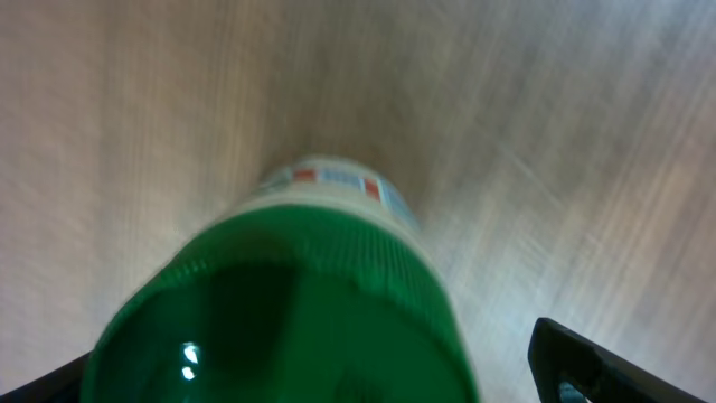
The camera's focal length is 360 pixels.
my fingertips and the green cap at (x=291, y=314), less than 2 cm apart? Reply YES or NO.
NO

